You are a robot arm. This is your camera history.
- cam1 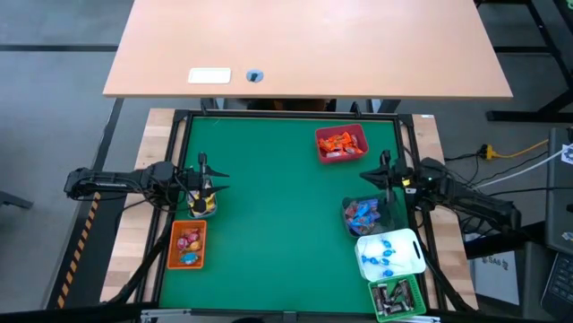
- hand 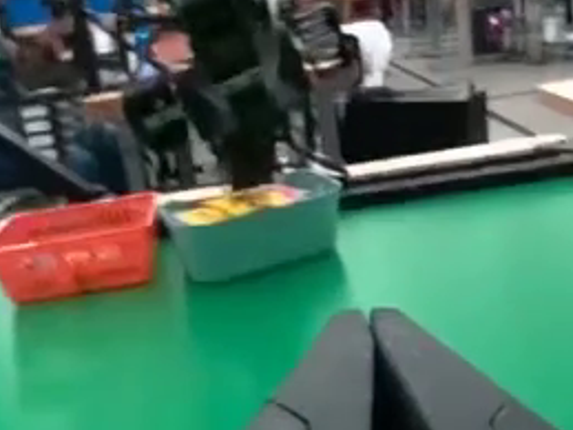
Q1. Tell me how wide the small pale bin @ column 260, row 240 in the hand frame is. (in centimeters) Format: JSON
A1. {"estimate_cm": 7.7}

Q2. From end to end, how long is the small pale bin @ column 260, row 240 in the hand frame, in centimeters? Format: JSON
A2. {"estimate_cm": 15.5}

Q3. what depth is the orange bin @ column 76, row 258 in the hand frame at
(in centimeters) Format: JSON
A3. {"estimate_cm": 68.7}

